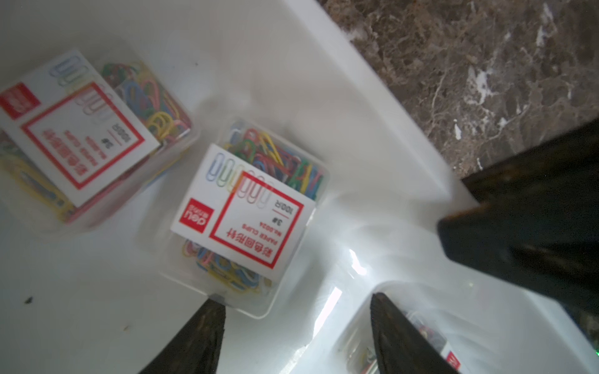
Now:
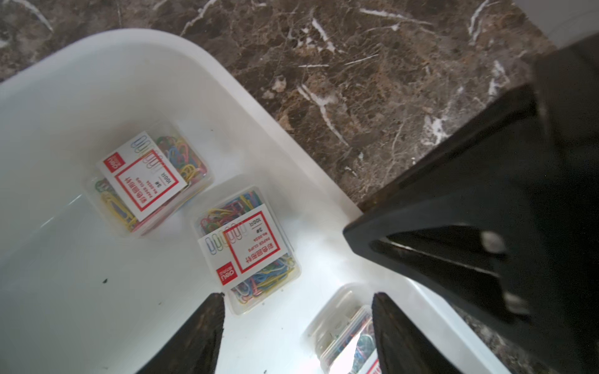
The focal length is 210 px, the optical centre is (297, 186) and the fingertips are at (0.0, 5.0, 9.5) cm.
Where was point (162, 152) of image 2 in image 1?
[112, 88]
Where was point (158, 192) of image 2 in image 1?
[108, 156]
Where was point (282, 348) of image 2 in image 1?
[304, 370]
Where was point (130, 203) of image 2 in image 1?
[57, 175]
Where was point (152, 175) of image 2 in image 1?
[95, 127]
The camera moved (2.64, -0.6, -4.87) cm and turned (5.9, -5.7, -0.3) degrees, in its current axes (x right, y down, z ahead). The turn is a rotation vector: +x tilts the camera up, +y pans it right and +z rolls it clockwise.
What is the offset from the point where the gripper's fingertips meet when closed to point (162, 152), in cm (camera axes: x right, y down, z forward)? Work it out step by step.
Same point in image 1: (112, 88)
Lens distortion: small
With the camera's turn undone = (112, 88) rotated by (-5.9, 5.7, 0.3) degrees = (153, 119)
Shift in y = 119 − 152 = -33 px
Pixels from centre = 119 − 186 = -67 px
Depth = (focal length × move down − pixels from centre × move ahead) ÷ shift = (210 × (-0.6) − (-67) × (-4.87)) ÷ (-33) = (-126 − 326.29) ÷ (-33) = -452.29 ÷ (-33) = 13.7 cm
Right of the camera = (x − centre x) × depth ÷ focal length = (162 − 297) × 13.7 ÷ 210 = -8.8 cm
Down from the camera = (y − centre y) × depth ÷ focal length = (152 − 186) × 13.7 ÷ 210 = -2.2 cm
Offset = (right, down, depth) − fingertips = (-8.8, -2.2, 13.7) − (0.0, 5.0, 9.5) = (-8.8, -7.2, 4.2) cm
Is that point where the fingertips would close? no
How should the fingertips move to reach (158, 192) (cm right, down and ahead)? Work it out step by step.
Same point in image 1: (108, 156)
Lens distortion: small
With the camera's turn undone = (108, 156) rotated by (-5.9, 5.7, 0.3) degrees = (144, 178)
Shift in x = 144 − 158 = -14 px
Pixels from centre = 144 − 297 = -153 px
Depth = (focal length × move right − pixels from centre × move ahead) ÷ shift = (210 × 2.64 − (-153) × (-4.87)) ÷ (-14) = (554.4 − 745.11) ÷ (-14) = -190.71 ÷ (-14) = 13.6 cm
Right of the camera = (x − centre x) × depth ÷ focal length = (158 − 297) × 13.6 ÷ 210 = -9.0 cm
Down from the camera = (y − centre y) × depth ÷ focal length = (192 − 186) × 13.6 ÷ 210 = 0.4 cm
Offset = (right, down, depth) − fingertips = (-9.0, 0.4, 13.6) − (0.0, 5.0, 9.5) = (-9.0, -4.6, 4.1) cm
Is that point where the fingertips would close? no
